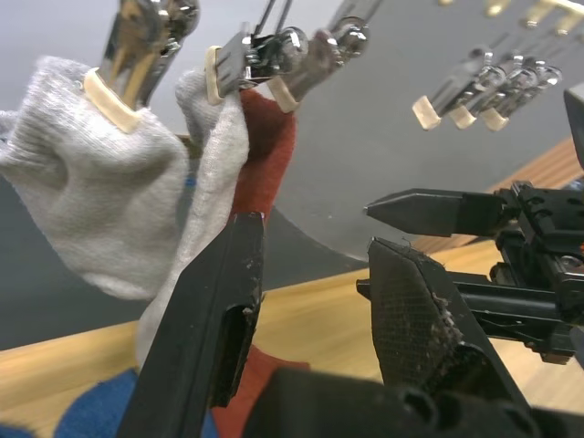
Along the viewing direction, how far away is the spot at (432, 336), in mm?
About 65mm
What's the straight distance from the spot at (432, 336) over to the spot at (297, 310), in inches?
About 11in
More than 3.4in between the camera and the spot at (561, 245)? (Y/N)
Y
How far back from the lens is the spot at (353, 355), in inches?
About 12in
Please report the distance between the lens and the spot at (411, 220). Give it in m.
About 0.19m
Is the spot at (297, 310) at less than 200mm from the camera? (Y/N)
N
